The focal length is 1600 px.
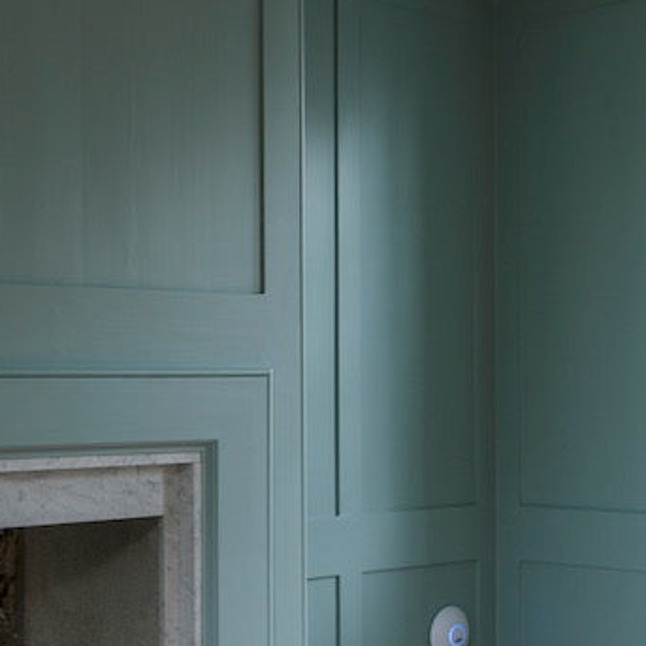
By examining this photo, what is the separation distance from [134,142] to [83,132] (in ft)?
0.43

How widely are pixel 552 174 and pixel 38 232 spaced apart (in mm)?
2367

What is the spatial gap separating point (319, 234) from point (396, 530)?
1018 millimetres

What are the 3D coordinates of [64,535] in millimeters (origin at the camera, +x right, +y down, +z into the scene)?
(-665, 554, 4216)

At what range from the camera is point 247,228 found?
406cm

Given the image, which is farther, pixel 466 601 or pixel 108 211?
pixel 466 601

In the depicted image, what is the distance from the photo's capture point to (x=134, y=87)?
387cm

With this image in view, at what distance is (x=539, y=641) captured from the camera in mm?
5532

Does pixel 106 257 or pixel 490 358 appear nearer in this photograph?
pixel 106 257

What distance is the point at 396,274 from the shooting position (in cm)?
542

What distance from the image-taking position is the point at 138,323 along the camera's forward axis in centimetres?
382

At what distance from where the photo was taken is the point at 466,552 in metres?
5.57

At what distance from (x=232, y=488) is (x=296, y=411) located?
0.28 metres

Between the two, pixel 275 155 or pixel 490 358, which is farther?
pixel 490 358

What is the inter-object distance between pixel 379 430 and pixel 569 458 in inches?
26.7

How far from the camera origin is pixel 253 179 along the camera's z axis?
407 cm

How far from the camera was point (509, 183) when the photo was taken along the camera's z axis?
18.6ft

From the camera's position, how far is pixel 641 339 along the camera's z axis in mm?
5243

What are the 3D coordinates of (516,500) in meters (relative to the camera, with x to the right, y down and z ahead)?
(0.68, 0.62, 5.61)

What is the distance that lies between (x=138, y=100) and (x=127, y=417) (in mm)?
738

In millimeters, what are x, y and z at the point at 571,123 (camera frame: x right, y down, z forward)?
(850, -681, 5509)
